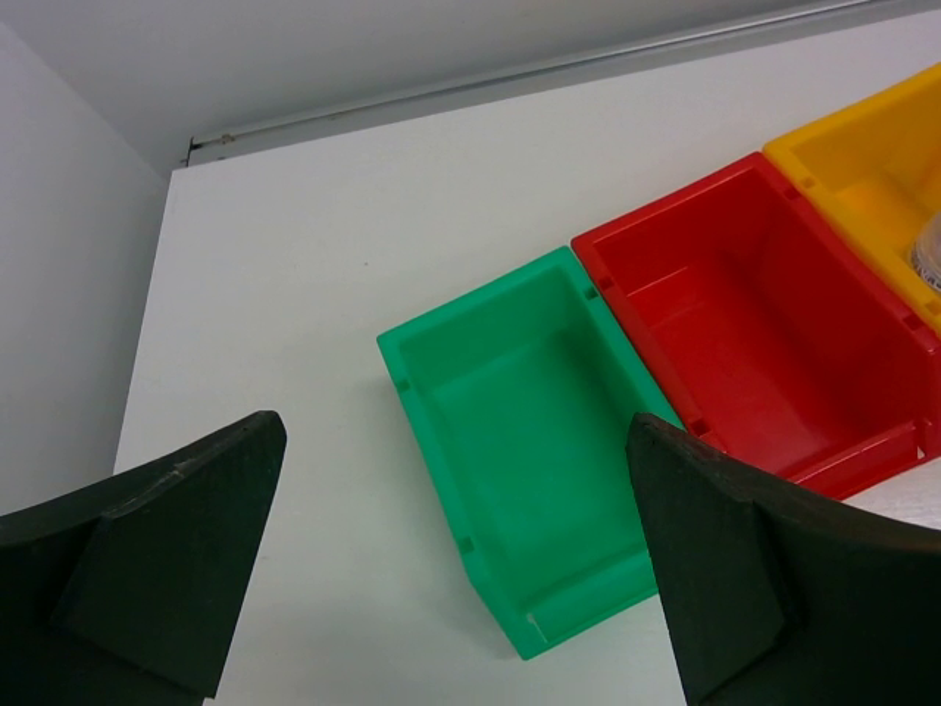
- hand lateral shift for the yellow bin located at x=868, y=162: right 25 centimetres
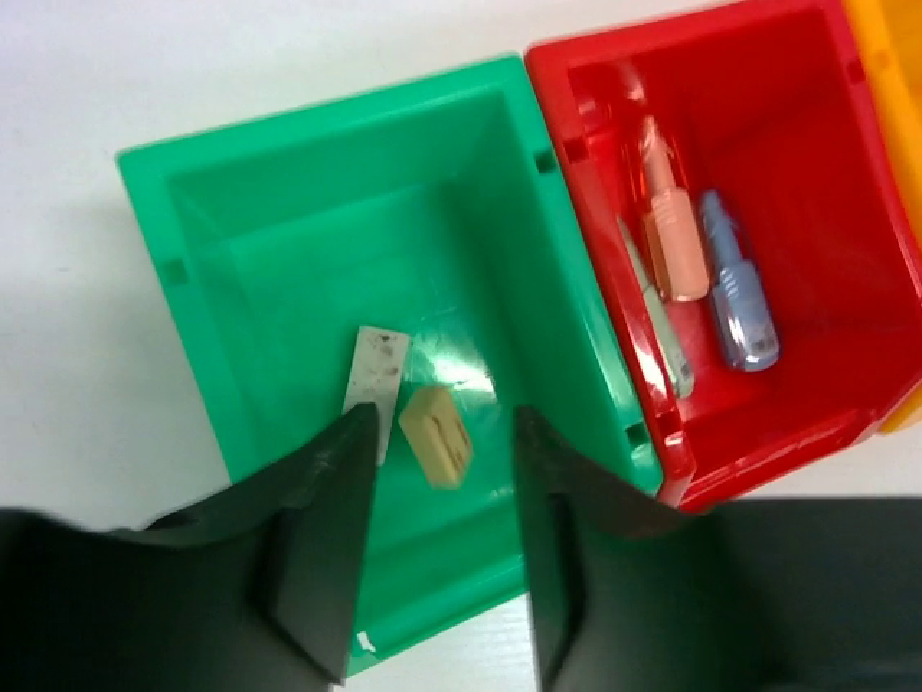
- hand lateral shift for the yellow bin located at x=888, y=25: right 15 centimetres
